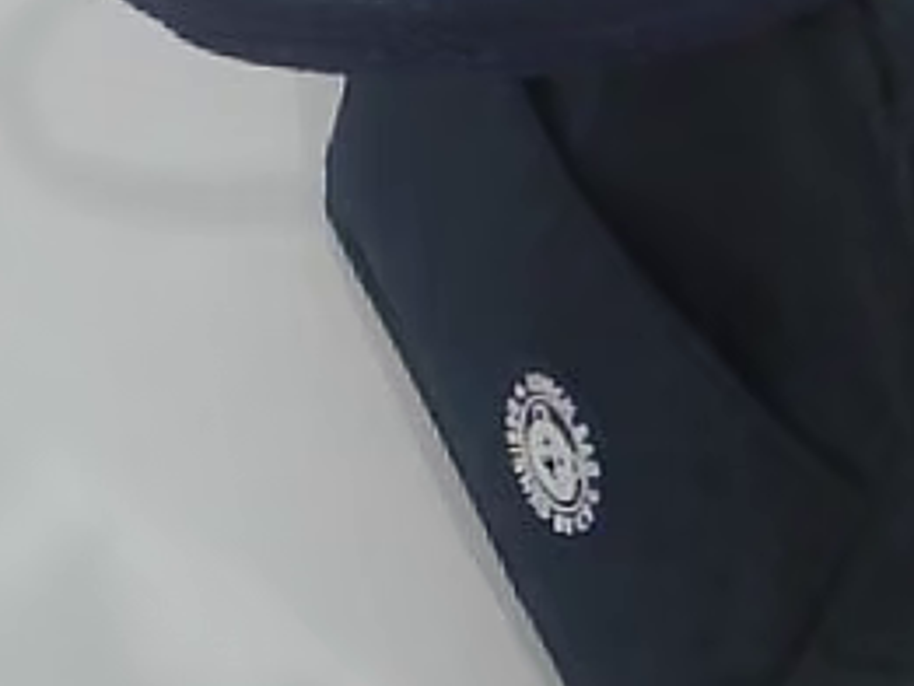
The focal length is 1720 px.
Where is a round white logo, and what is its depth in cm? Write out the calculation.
Position in the image: (551, 449)
Opposite edges: (529, 377), (576, 535)
Span in the image = √((576 - 529)² + (535 - 377)²) = 165 px
Real span ≈ 3.4 cm
Depth = focal length × real span / span in the image = 1720 × 3.4 / 165 = 35.4 cm
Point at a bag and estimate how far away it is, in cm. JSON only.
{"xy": [877, 145], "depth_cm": 25.9}
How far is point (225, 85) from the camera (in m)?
0.510
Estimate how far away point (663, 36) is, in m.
0.260
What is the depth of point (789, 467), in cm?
29.0
